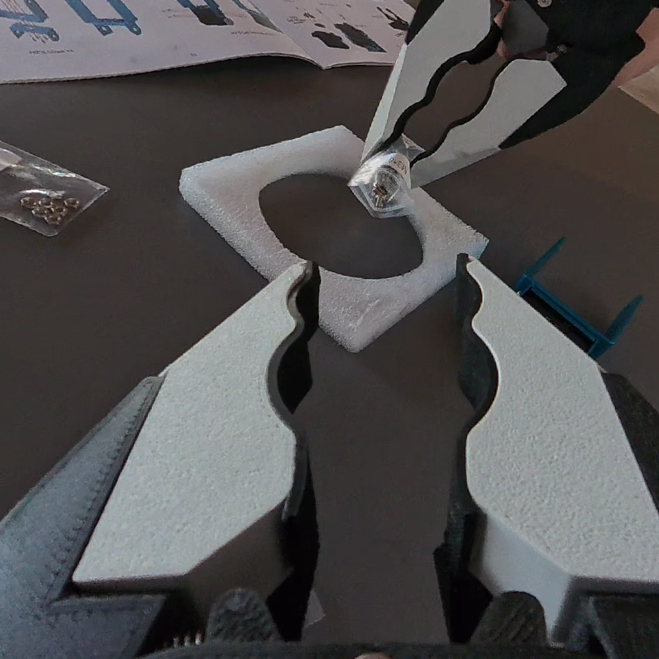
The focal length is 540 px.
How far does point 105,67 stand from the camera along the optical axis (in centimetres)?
30.5

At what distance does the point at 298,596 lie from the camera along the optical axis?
16.3 cm

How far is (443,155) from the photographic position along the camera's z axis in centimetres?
26.0

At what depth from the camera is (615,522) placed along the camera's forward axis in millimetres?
66

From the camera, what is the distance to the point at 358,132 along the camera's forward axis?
1.149ft

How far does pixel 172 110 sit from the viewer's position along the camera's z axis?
0.302 m
